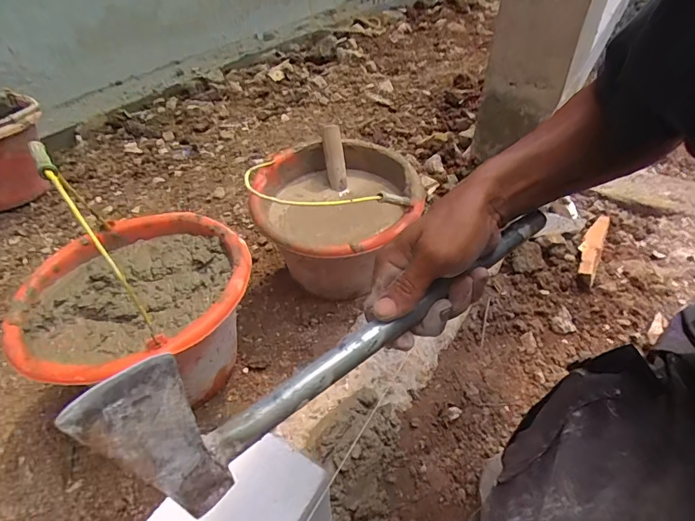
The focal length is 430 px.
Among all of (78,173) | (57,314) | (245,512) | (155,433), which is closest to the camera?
(155,433)

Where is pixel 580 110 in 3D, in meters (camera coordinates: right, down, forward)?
(0.183, -0.118, 0.340)

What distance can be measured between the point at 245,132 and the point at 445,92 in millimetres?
671

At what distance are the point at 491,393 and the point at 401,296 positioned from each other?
1.464 feet

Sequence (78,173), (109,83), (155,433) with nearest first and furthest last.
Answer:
1. (155,433)
2. (78,173)
3. (109,83)

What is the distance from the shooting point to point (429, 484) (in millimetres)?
547

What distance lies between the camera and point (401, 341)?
0.985ft

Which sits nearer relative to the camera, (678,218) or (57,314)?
(57,314)

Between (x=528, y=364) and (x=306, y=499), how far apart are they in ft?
1.56

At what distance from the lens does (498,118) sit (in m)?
0.98

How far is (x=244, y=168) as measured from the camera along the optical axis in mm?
1074

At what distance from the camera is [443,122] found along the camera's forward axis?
129.7cm

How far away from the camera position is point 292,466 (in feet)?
1.17

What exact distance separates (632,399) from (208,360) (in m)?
0.47

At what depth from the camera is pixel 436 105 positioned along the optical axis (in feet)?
4.53

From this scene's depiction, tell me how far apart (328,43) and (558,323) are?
138.3 centimetres

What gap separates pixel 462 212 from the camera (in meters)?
0.29

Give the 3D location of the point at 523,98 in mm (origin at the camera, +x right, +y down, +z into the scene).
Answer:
(388, -359, 957)

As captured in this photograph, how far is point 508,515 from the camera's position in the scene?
0.27 meters

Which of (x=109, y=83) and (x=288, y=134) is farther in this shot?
(x=109, y=83)

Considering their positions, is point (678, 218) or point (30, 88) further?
point (30, 88)

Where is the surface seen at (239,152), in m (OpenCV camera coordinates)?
(-0.283, -0.283, 1.129)

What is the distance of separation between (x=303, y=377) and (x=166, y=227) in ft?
1.54
